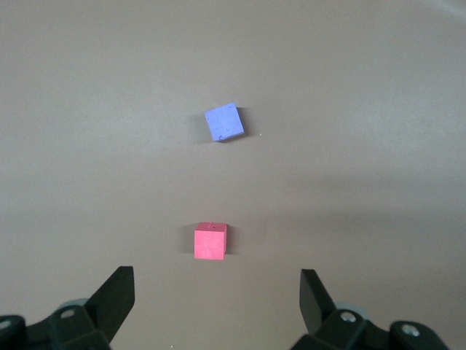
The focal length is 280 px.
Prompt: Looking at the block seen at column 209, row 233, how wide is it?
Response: The width across the block seen at column 209, row 233 works out to 2.5 inches.

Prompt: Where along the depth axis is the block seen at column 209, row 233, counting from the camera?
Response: The block seen at column 209, row 233 has a depth from the camera of 22.1 inches.

